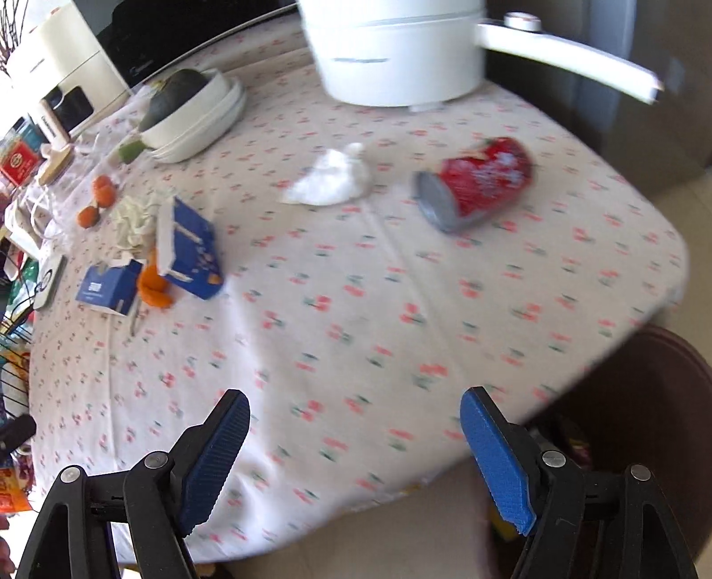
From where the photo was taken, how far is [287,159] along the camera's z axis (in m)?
0.311

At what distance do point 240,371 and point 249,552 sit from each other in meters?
0.140

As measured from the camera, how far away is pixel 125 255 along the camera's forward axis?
0.315 meters

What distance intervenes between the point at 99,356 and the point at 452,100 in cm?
50.9

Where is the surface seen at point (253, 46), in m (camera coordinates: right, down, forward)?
(-0.177, -0.435, 0.393)

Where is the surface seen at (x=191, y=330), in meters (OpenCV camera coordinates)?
(-0.139, 0.028, 0.238)

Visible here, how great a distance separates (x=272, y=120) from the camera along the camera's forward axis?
0.369 metres

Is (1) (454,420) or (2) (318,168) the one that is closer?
(1) (454,420)

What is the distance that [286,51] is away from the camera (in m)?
0.425

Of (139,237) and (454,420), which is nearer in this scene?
(454,420)

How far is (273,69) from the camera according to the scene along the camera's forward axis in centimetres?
43.4

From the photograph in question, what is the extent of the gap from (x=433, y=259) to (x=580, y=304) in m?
0.111

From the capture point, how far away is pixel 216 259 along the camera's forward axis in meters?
0.259

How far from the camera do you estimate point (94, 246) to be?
0.355 m

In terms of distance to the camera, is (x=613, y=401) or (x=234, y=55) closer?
(x=613, y=401)

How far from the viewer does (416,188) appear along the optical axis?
0.220 m

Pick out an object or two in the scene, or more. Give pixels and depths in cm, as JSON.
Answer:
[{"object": "red can", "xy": [479, 183], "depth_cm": 19.0}, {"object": "blue cartons", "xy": [109, 287], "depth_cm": 25.8}, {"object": "tissue", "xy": [332, 178], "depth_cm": 24.8}]

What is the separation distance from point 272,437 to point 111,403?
0.635 ft
